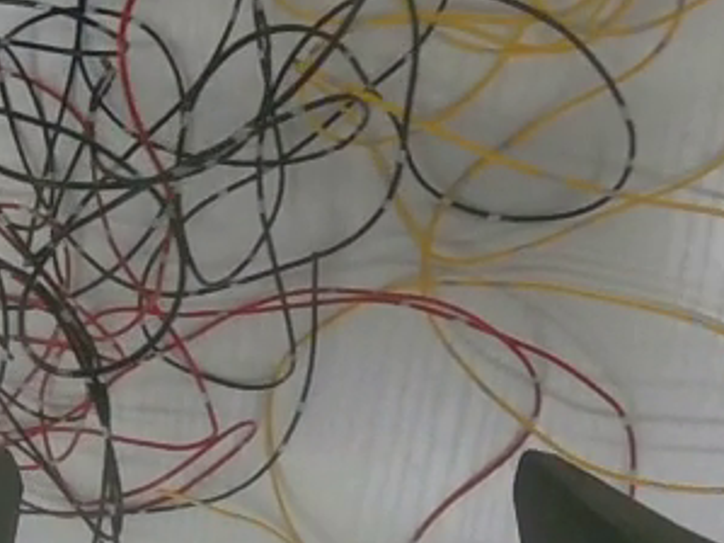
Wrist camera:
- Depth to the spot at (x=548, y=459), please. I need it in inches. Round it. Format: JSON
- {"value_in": 5}
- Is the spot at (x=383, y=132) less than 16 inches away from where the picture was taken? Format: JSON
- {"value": true}
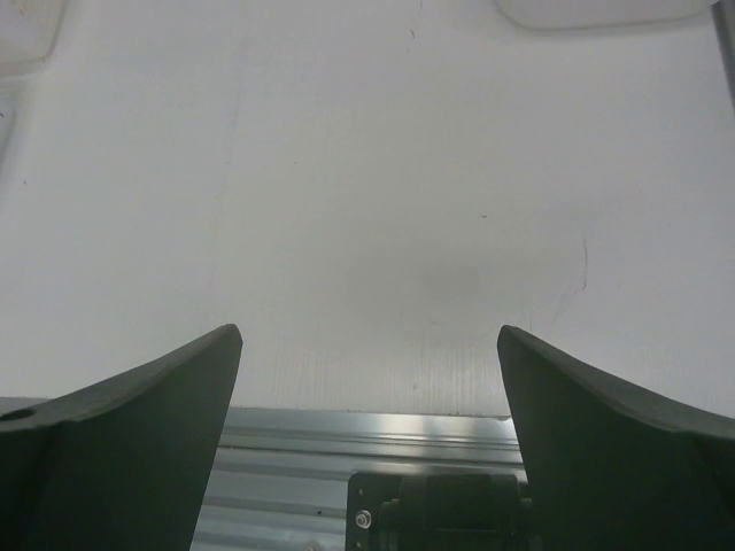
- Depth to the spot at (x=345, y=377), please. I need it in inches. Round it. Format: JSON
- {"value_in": 16}
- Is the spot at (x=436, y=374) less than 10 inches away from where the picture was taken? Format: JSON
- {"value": false}
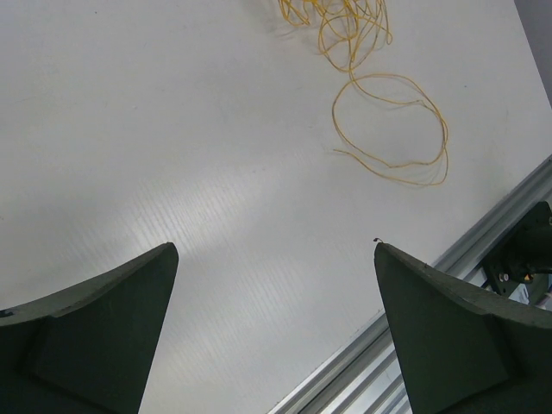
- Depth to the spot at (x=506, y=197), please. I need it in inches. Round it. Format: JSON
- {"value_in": 21}
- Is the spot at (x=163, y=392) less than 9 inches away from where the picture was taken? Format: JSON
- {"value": false}
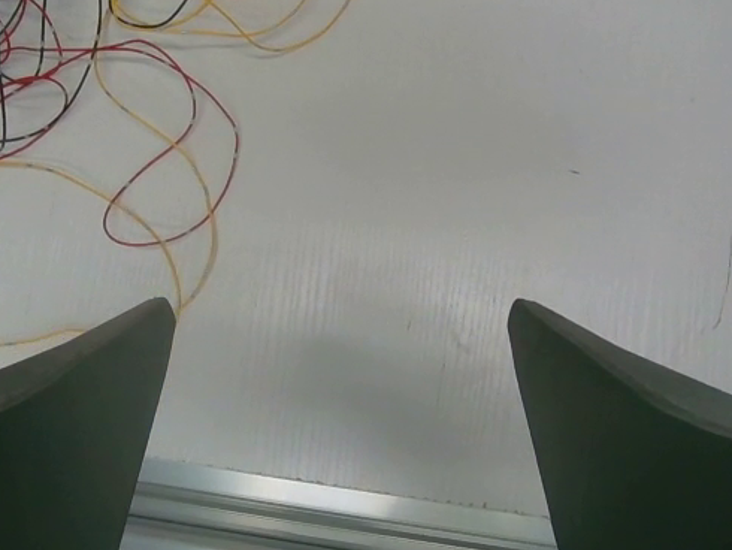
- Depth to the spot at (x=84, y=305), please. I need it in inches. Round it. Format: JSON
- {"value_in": 12}
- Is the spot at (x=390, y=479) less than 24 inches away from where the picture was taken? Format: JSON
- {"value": true}
